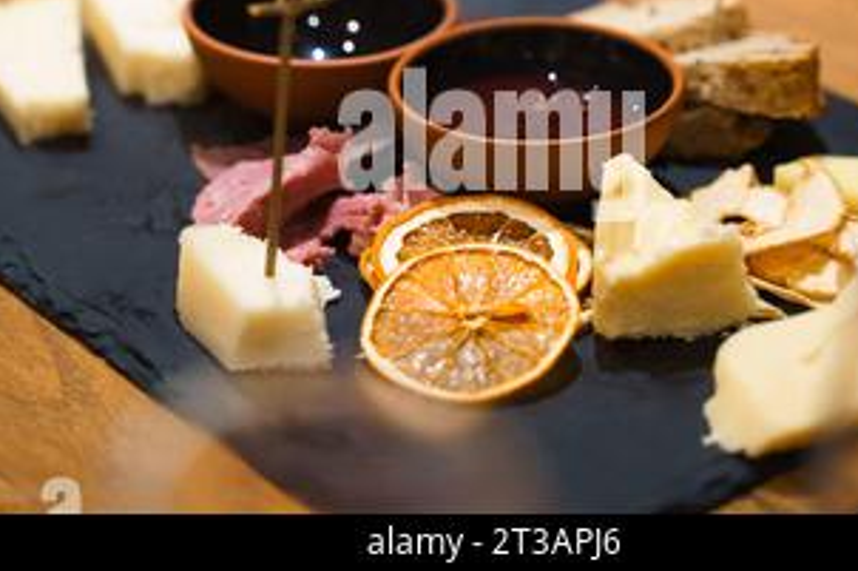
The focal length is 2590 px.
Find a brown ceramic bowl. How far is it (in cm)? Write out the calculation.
Location: (544, 72)
Edges: (393, 103), (683, 98)
Apparent span = √((683 − 393)² + (103 − 98)²) = 290 px
Real span ≈ 8.5 cm
Depth = focal length × real span / apparent span = 2590 × 8.5 / 290 = 75.9 cm
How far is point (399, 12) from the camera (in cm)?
79.8
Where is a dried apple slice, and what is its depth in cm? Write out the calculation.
Location: (802, 271)
Edges: (748, 259), (848, 279)
Apparent span = √((848 − 748)² + (279 − 259)²) = 102 px
Real span ≈ 2.7 cm
Depth = focal length × real span / apparent span = 2590 × 2.7 / 102 = 68.6 cm
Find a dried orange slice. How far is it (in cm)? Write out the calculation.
Location: (475, 231)
Edges: (379, 234), (586, 245)
Apparent span = √((586 − 379)² + (245 − 234)²) = 207 px
Real span ≈ 5.7 cm
Depth = focal length × real span / apparent span = 2590 × 5.7 / 207 = 71.3 cm
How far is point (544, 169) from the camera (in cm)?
71.0
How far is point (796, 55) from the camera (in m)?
0.758
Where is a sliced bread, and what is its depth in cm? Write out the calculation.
Location: (757, 78)
Edges: (686, 72), (819, 83)
Apparent span = √((819 − 686)² + (83 − 72)²) = 133 px
Real span ≈ 3.9 cm
Depth = focal length × real span / apparent span = 2590 × 3.9 / 133 = 75.9 cm
